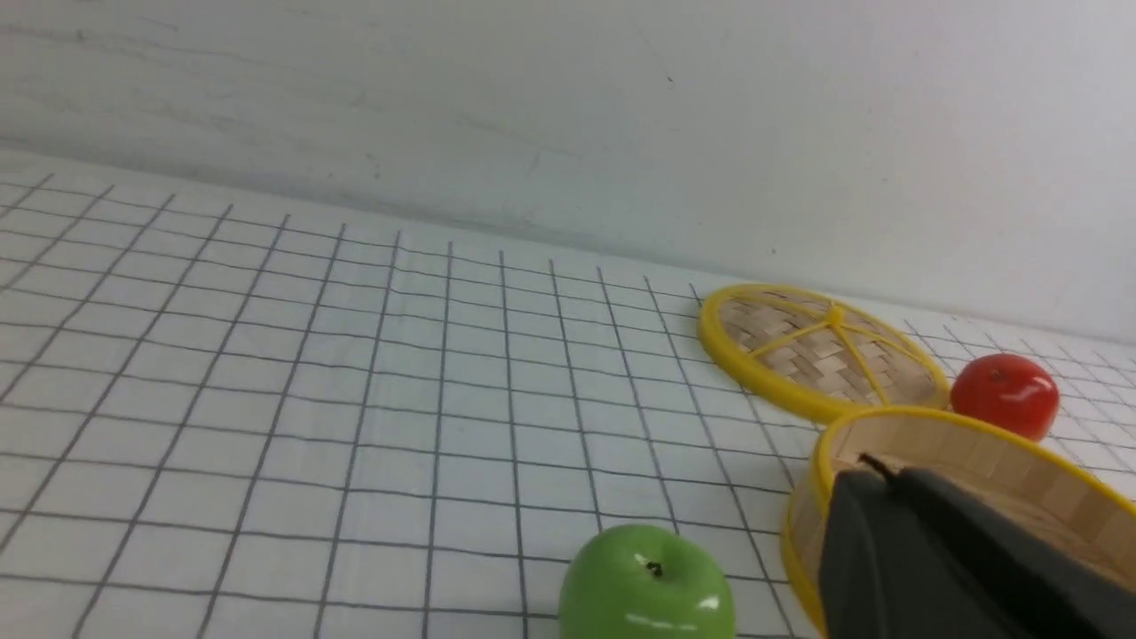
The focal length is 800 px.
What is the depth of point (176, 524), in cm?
38.9
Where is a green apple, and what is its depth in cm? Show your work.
Location: (644, 591)
Edge pixels: (564, 581), (726, 581)
Size in the image = 726 - 564 = 162 px
Physical size ≈ 7.1 cm
Depth = focal length · physical size / size in the image = 800 · 7.1 / 162 = 35.1 cm
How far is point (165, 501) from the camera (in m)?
0.399
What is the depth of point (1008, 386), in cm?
62.7
